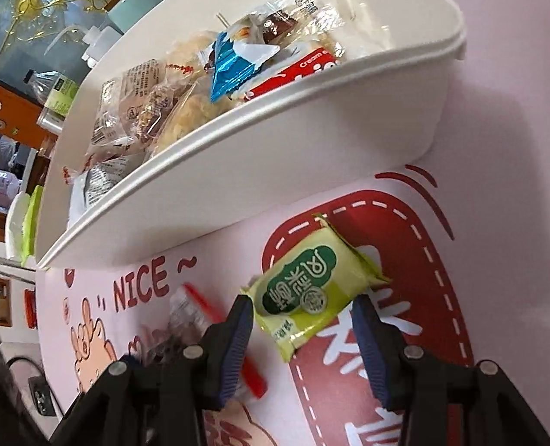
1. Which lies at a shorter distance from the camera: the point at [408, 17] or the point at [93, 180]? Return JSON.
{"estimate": "point at [408, 17]"}
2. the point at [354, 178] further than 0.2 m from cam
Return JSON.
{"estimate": false}
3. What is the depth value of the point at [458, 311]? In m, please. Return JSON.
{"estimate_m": 0.10}
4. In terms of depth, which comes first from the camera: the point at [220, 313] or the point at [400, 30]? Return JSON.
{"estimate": "point at [400, 30]"}
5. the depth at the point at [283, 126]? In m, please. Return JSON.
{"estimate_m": 0.08}
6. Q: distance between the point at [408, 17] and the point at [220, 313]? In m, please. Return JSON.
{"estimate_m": 0.20}
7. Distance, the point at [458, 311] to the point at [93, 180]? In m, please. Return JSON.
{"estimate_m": 0.25}
